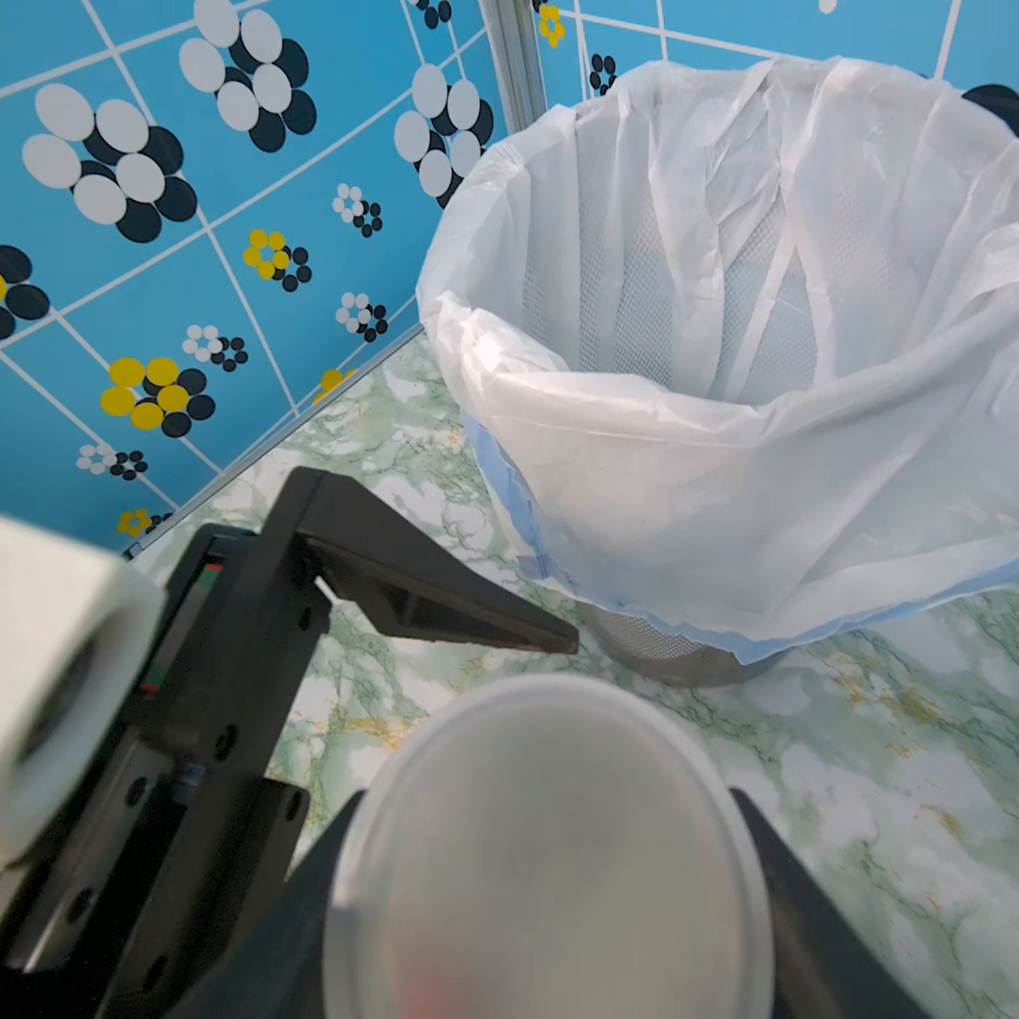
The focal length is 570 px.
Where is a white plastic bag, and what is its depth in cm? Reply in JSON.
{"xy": [750, 273], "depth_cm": 34.9}
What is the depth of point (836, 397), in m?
0.162
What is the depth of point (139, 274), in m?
0.509
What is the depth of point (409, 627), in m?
0.186
